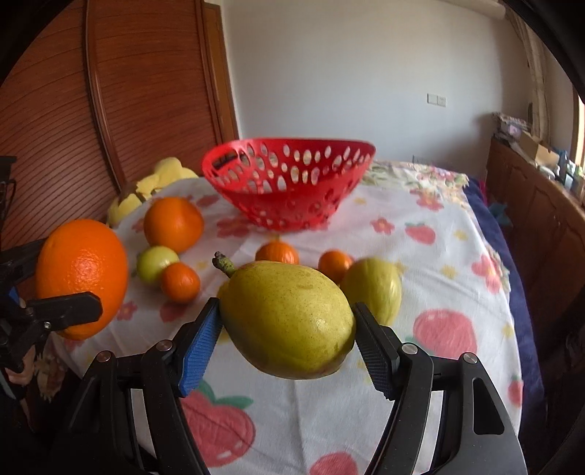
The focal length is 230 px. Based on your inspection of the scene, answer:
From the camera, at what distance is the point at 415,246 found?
26.3 centimetres

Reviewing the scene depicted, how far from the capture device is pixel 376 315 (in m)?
0.154

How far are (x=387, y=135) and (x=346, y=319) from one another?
6.785 feet

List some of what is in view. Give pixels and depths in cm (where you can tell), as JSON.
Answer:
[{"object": "green apple", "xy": [155, 263], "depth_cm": 22.4}, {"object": "flowered tablecloth", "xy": [448, 332], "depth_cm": 16.4}, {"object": "yellow-green pear", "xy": [289, 318], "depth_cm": 8.4}, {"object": "red perforated basket", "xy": [289, 182]}, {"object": "small mandarin", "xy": [180, 281], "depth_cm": 20.7}, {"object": "table", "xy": [420, 263], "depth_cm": 23.9}]

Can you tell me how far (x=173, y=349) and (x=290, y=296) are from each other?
5.2 cm

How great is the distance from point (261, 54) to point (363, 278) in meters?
2.298

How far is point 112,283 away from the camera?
0.363 feet

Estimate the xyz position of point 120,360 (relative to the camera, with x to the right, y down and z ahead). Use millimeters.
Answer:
(-66, 47, 62)

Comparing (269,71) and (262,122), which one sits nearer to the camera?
(269,71)

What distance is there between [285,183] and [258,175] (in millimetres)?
53

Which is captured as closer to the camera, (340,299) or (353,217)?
(340,299)

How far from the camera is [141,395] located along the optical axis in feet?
0.456

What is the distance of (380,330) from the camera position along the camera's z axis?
0.084 m

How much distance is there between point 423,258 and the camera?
0.245m

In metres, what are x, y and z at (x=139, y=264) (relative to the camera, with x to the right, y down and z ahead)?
(-0.176, 0.027, 0.225)

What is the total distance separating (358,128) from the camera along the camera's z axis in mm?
1773

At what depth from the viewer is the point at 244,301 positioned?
0.307ft

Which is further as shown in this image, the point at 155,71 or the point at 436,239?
the point at 155,71
